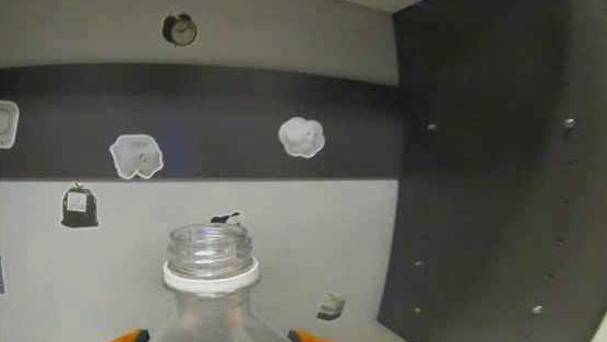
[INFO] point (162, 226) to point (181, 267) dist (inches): 8.5
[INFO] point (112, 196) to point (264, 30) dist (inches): 9.0
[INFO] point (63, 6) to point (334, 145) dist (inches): 12.2
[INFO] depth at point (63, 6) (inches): 9.2
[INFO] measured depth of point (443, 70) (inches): 12.7
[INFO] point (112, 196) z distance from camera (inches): 10.7
